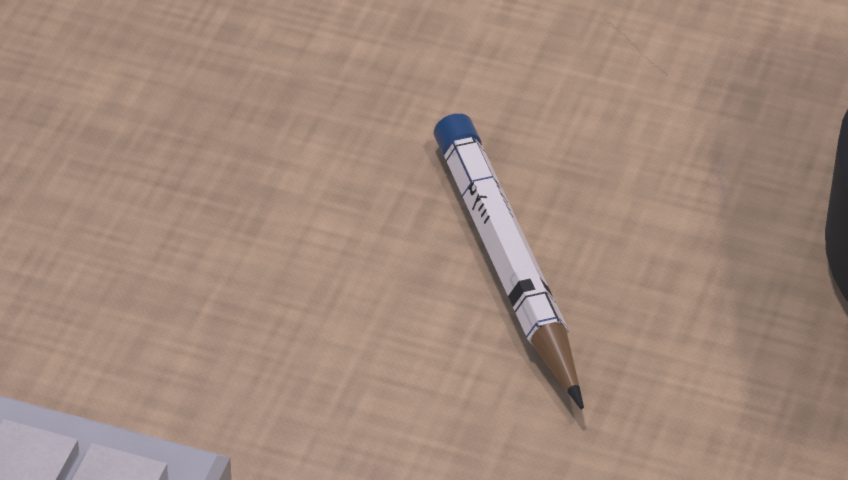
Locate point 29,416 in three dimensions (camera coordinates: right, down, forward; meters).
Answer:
(-0.079, 0.035, 0.628)

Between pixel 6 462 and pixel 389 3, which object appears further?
pixel 389 3

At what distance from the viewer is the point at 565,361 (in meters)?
0.65

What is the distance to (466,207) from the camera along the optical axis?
27.20 inches

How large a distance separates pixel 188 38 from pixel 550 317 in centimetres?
12.6

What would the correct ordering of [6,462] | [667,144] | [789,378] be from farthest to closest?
[667,144]
[789,378]
[6,462]

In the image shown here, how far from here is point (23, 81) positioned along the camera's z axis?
718 millimetres

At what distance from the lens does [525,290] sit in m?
0.66

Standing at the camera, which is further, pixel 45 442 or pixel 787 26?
pixel 787 26

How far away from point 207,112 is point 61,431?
0.11 metres

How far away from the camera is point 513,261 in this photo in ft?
2.19

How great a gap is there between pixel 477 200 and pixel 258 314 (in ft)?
0.18

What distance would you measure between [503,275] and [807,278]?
6.7 centimetres

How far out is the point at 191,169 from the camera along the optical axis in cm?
69.8

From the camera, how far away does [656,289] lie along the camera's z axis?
0.67 m

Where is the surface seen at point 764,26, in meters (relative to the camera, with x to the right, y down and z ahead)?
(0.080, -0.050, 0.734)

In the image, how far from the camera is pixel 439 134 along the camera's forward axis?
69.8cm

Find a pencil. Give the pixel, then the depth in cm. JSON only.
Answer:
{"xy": [508, 247], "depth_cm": 67.0}
